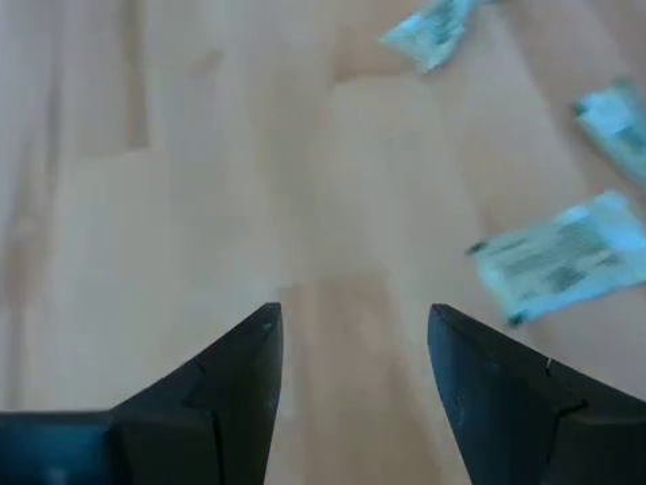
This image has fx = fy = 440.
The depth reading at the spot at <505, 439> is 3 inches.
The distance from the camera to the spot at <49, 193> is 7 inches.
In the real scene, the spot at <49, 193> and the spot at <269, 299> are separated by 4 inches, point to point.
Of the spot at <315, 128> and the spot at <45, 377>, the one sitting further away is the spot at <315, 128>.
